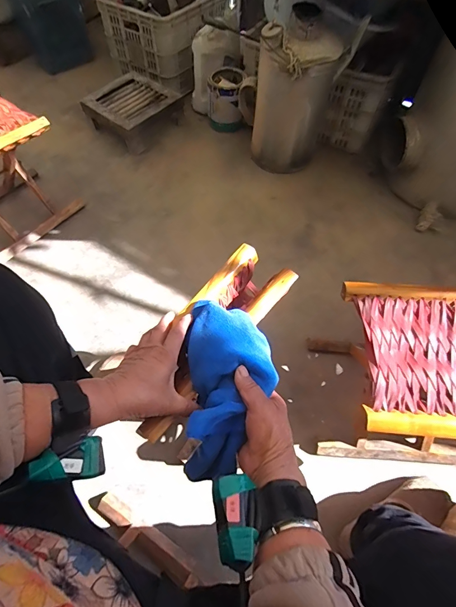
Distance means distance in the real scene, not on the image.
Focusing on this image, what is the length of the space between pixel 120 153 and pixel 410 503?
129.5 cm

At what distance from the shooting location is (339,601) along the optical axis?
0.822 feet

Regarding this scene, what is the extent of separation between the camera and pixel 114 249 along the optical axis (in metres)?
1.013

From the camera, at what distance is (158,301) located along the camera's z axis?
3.075 ft

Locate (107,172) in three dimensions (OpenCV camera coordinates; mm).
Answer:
(-425, -462, 1183)

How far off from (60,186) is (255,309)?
0.951 metres

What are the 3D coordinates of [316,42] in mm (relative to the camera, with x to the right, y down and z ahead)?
(227, -674, 862)

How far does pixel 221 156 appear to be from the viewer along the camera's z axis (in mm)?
1195

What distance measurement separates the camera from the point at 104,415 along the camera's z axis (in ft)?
1.192

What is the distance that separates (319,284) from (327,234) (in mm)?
166

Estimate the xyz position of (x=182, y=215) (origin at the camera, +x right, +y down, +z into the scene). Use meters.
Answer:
(-0.143, -0.278, 1.064)

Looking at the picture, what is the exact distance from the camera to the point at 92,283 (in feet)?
3.101

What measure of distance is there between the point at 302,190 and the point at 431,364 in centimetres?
79.9

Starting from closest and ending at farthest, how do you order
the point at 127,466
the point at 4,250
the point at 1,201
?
1. the point at 127,466
2. the point at 4,250
3. the point at 1,201

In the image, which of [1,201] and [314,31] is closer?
[314,31]

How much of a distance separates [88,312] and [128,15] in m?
1.068

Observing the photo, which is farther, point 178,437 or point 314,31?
point 314,31

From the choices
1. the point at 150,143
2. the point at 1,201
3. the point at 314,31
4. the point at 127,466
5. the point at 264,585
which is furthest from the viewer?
the point at 150,143

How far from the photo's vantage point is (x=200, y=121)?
1347mm

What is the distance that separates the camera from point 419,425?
20.26 inches

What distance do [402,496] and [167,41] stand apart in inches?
58.69

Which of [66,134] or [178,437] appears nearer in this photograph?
[178,437]

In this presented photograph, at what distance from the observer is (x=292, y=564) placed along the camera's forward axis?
0.920ft
